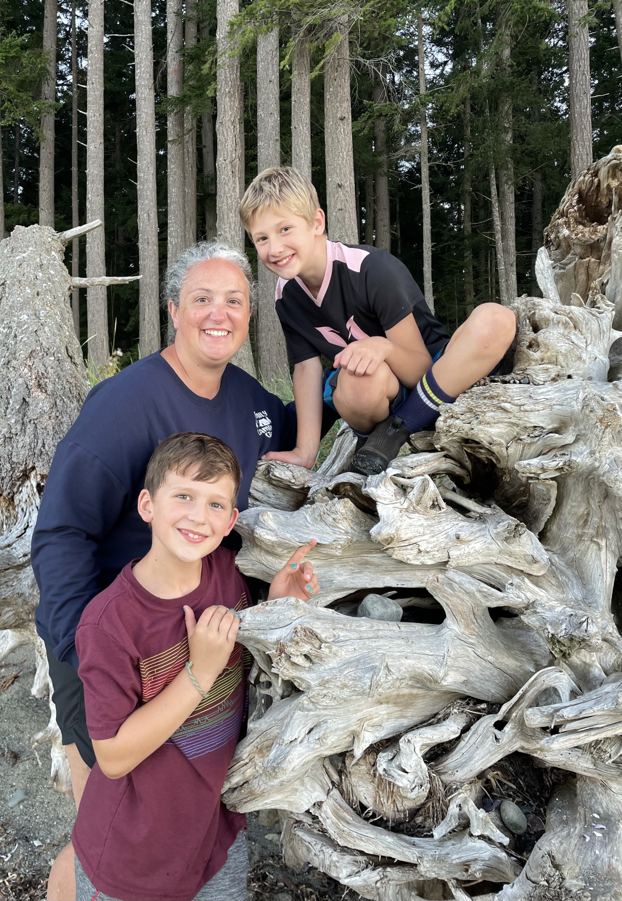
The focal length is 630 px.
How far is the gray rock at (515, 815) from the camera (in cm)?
201.8
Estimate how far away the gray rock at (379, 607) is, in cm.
230.7
